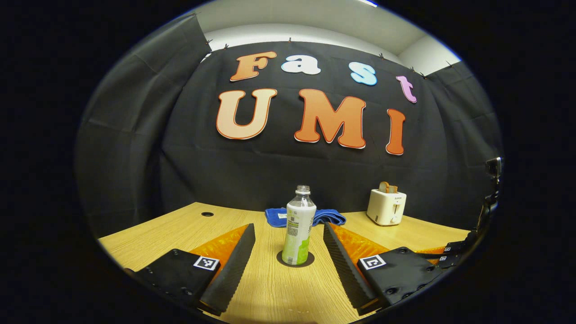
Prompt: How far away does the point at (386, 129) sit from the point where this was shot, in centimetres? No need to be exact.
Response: about 66 cm

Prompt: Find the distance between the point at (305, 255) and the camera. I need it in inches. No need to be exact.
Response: about 10 in

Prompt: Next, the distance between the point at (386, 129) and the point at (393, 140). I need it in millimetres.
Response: about 82 mm

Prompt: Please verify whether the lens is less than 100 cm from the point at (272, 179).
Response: yes

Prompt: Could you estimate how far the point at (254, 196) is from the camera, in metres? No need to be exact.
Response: about 0.65 m

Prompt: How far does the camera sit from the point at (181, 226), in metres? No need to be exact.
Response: about 0.34 m

